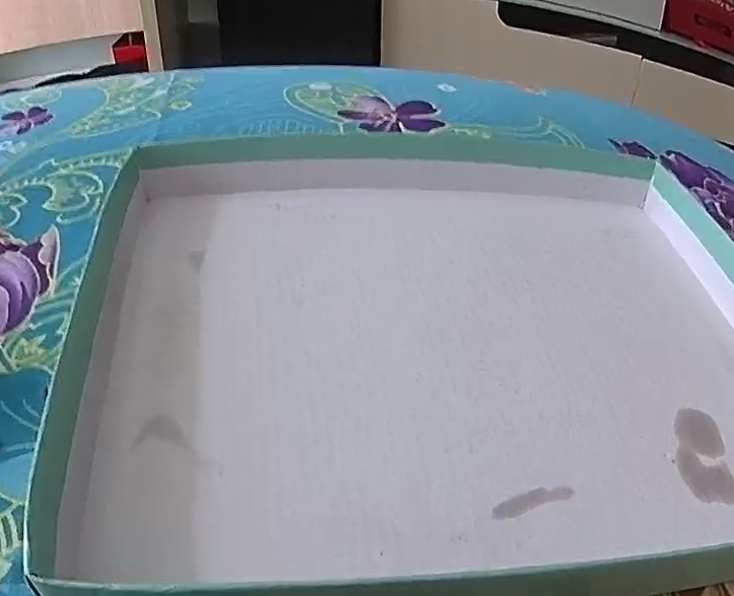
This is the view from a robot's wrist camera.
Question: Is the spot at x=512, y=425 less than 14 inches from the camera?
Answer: yes

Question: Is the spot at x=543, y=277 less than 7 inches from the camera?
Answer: no

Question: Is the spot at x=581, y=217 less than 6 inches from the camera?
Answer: no

